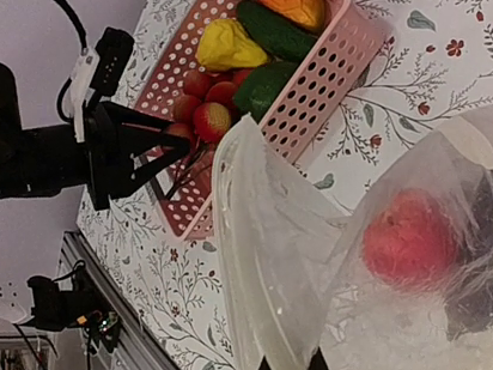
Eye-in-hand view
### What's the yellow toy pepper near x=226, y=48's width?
Roughly 0.063 m.

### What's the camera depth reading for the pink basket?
0.342 m, roughly.

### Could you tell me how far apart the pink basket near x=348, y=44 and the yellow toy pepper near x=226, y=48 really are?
Looks like 0.131 m.

